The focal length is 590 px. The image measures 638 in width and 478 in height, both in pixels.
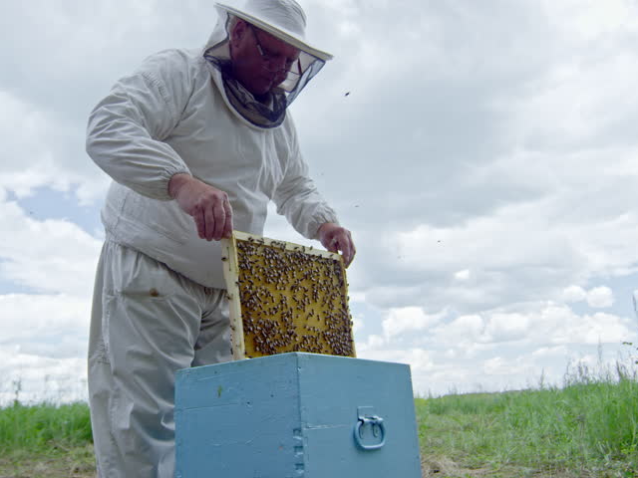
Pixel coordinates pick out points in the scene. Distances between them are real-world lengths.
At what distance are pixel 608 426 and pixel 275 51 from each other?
3.19 meters

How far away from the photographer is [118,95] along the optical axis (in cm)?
258

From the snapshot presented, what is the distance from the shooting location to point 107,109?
99.4 inches

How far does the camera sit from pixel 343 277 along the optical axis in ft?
9.81

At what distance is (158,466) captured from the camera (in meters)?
2.59

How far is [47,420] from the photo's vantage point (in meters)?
5.44

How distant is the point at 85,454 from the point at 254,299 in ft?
11.6

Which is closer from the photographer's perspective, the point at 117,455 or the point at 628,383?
the point at 117,455

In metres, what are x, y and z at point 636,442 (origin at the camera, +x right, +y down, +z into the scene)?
(2.02, 1.30, 3.74)

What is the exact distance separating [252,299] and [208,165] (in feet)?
2.46

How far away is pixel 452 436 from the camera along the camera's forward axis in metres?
5.03

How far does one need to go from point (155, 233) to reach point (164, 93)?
64cm

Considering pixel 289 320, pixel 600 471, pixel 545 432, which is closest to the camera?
pixel 289 320

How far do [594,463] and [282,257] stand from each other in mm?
2460

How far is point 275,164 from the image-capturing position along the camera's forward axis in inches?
123

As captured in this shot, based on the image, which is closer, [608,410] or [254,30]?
[254,30]

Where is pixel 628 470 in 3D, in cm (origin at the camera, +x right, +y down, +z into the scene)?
(180, 135, 341)

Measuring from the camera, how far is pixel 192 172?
2.75 m

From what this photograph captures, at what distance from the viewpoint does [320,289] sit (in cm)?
285

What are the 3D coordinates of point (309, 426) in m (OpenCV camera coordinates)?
(-0.03, 0.58, 1.83)

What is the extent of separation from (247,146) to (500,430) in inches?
140

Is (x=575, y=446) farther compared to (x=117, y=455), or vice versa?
(x=575, y=446)

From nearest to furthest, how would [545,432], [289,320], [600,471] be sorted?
1. [289,320]
2. [600,471]
3. [545,432]
